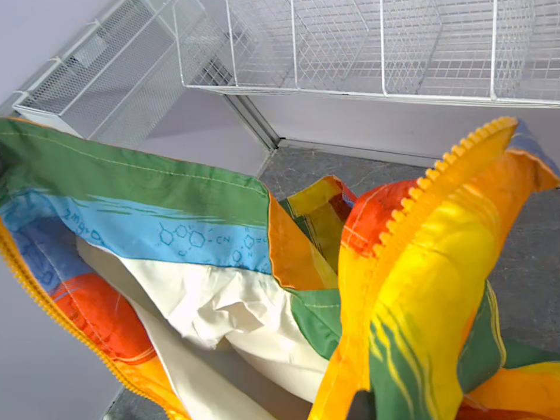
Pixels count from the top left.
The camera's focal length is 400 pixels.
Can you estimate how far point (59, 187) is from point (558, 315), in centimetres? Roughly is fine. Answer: approximately 51 centimeters
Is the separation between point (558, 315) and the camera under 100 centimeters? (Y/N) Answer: Y
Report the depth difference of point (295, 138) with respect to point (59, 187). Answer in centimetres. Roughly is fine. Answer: approximately 68 centimeters
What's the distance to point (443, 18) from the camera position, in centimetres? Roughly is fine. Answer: approximately 43 centimeters
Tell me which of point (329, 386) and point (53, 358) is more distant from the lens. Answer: point (53, 358)
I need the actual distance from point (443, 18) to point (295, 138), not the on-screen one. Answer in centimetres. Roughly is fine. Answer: approximately 52 centimeters
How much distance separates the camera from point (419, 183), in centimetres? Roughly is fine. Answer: approximately 9 centimeters
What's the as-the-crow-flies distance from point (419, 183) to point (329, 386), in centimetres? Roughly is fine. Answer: approximately 5 centimeters
